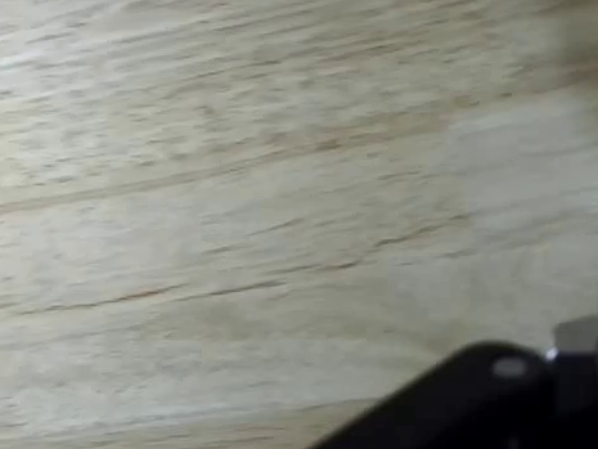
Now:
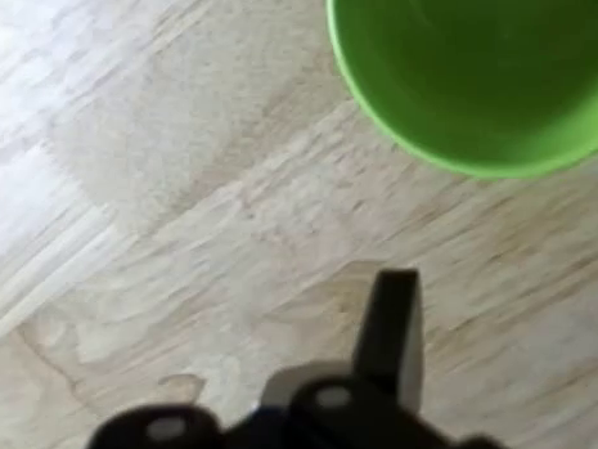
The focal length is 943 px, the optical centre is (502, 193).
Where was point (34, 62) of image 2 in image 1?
out of view
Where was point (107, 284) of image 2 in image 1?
out of view
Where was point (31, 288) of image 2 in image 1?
out of view
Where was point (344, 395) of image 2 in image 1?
on the gripper
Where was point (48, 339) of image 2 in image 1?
out of view
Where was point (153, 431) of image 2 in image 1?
on the gripper
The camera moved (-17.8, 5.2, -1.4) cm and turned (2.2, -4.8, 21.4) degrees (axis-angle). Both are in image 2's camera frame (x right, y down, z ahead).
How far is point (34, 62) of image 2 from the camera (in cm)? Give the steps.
In image 1: out of view, so can't triangulate
Estimated depth ≈ 33.1 cm
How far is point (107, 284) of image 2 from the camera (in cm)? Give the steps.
In image 1: out of view, so can't triangulate
Estimated depth ≈ 36.7 cm
